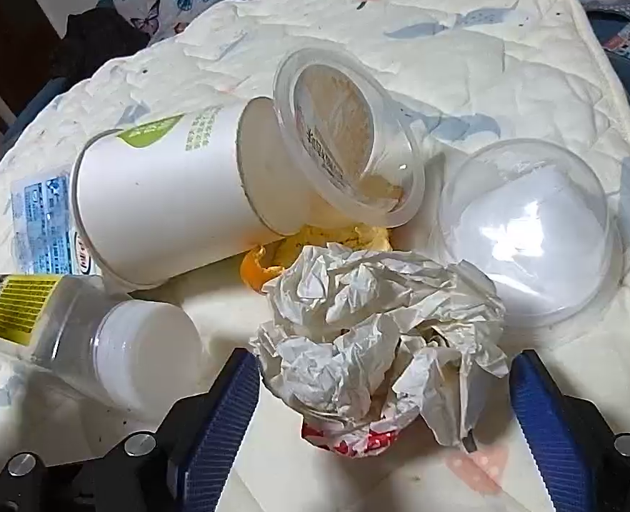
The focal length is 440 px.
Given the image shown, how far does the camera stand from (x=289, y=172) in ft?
0.449

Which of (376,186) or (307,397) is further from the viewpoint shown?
(376,186)

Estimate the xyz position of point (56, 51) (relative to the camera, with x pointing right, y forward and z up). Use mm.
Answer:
(-1252, 1636, 919)

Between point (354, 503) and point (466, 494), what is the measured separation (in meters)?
0.034

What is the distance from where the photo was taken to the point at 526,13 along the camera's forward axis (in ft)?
0.745

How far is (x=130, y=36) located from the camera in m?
1.526

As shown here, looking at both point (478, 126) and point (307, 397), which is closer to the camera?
point (307, 397)

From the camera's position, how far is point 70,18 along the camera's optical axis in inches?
64.43

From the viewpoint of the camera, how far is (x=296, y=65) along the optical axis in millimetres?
137

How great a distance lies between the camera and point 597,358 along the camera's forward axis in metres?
0.109

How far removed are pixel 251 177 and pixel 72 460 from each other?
0.528ft

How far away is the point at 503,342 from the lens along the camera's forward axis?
126mm

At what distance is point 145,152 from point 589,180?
164 mm

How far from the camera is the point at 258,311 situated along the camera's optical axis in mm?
177

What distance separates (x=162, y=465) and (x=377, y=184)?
0.118m

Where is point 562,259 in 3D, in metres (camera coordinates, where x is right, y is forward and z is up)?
(0.081, 0.130, -0.002)

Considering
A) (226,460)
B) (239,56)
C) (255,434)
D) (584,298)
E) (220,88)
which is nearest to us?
(226,460)

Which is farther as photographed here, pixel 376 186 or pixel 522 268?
pixel 376 186

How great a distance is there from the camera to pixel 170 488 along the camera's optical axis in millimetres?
72

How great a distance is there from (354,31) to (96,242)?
243 millimetres

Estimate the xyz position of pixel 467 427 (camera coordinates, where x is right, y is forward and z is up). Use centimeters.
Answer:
(3.6, 9.9, -4.3)

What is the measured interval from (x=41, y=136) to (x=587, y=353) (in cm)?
67.0

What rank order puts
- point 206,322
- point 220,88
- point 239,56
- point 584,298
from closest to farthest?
point 584,298
point 206,322
point 220,88
point 239,56
